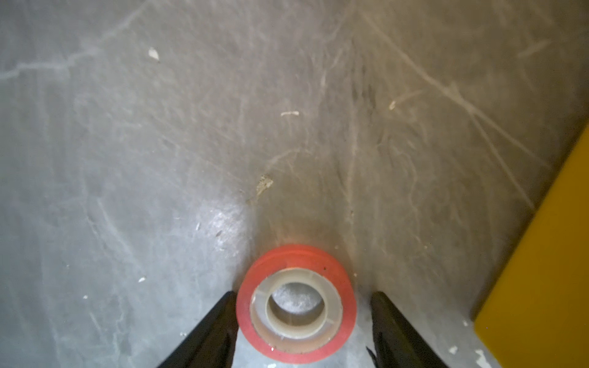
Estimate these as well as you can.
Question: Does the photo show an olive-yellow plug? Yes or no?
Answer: no

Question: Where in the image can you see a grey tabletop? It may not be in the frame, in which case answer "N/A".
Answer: (160, 143)

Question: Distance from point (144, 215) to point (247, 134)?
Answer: 2 inches

